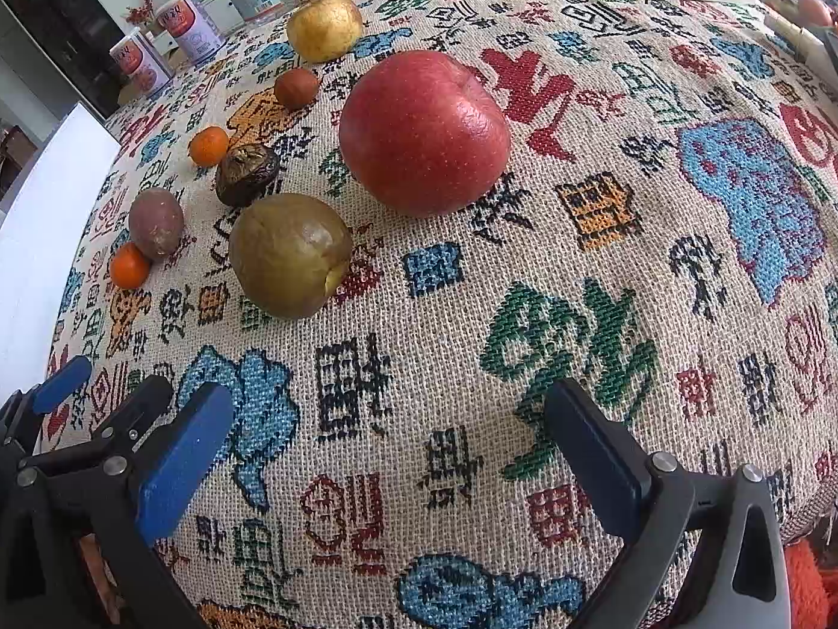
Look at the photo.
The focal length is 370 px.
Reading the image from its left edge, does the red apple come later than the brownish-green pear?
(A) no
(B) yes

B

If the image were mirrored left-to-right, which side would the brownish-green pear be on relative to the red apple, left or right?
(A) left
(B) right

B

